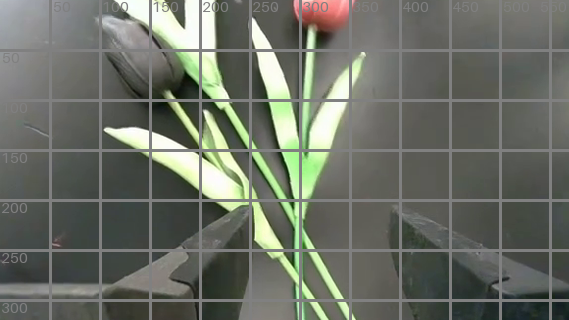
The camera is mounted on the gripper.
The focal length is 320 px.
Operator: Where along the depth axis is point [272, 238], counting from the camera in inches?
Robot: 7.4
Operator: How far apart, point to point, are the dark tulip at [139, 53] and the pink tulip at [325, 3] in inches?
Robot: 4.3
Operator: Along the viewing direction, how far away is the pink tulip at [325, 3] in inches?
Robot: 7.5
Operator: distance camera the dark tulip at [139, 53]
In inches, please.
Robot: 6.6
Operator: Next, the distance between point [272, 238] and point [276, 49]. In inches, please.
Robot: 4.8
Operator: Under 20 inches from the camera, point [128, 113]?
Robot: Yes
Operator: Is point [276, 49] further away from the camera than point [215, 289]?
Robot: Yes
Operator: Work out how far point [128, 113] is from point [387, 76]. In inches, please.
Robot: 6.7
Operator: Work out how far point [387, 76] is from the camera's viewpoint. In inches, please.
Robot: 8.7
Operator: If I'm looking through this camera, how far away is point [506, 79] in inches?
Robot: 9.2
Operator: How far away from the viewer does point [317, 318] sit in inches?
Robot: 7.8
